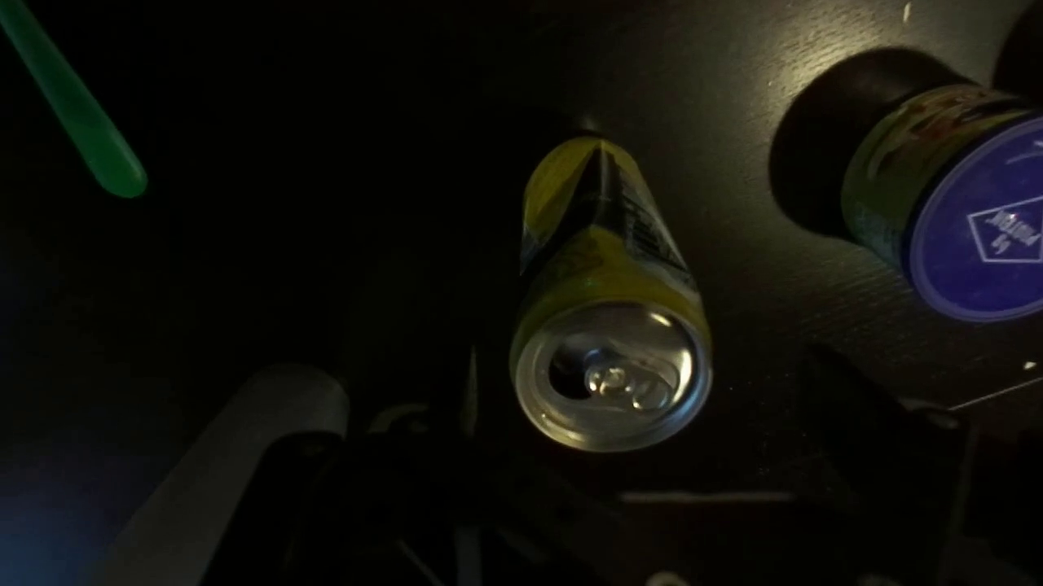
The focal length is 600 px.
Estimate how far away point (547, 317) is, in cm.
16.0
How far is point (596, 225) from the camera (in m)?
0.183
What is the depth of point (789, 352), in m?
0.334
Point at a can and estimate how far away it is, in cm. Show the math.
Pixel: (609, 347)
Edge pixels: (523, 287), (701, 303)
Apparent span = sqrt((701 - 523)^2 + (303 - 287)^2) = 179 px
Physical span: about 5.2 cm
Depth = focal length * physical span / apparent span = 600 * 5.2 / 179 = 17.4 cm
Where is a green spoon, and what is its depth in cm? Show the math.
Pixel: (107, 153)
Edge pixels: (52, 109), (86, 86)
Apparent span = sqrt((86 - 52)^2 + (109 - 86)^2) = 41 px
Physical span: about 1.8 cm
Depth = focal length * physical span / apparent span = 600 * 1.8 / 41 = 26.3 cm
